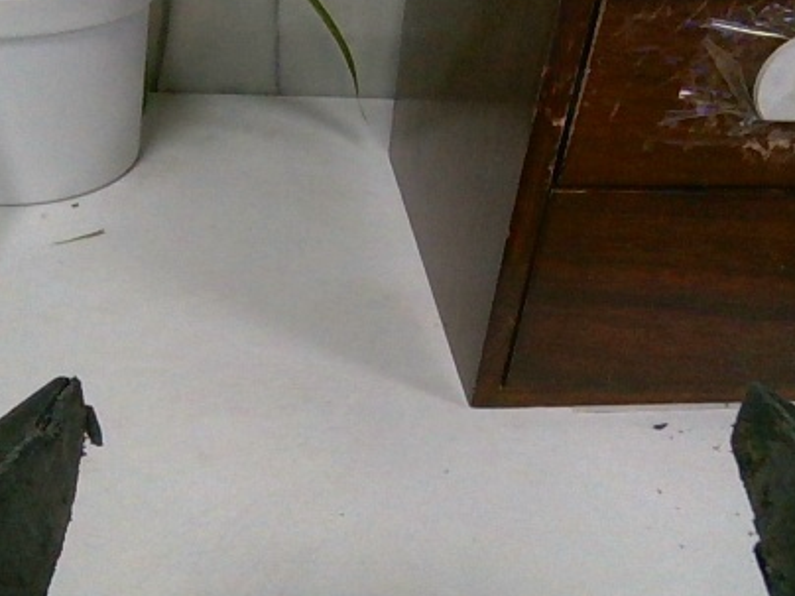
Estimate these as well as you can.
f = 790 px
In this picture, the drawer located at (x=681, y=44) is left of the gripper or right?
Hmm, right.
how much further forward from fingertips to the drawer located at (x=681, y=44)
Around 6.8 in forward.
